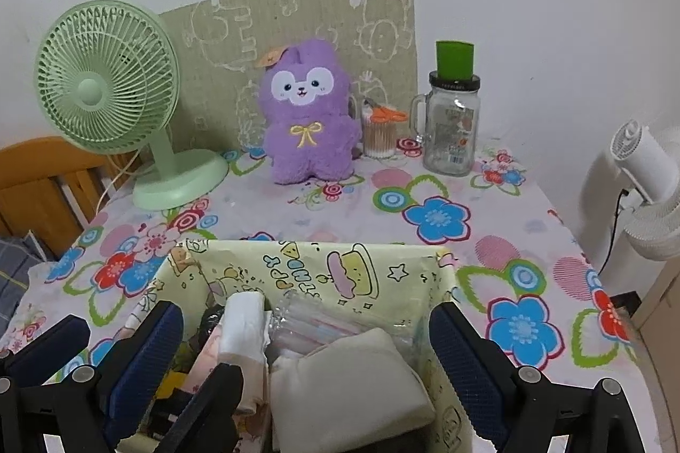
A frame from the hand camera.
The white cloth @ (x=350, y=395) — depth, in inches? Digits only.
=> 6.0
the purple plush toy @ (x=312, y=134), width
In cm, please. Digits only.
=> 11.8
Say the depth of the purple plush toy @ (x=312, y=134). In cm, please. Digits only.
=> 43.4
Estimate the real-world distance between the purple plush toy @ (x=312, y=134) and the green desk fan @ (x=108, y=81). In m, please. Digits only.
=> 0.273
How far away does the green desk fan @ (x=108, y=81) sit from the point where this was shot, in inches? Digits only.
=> 12.2
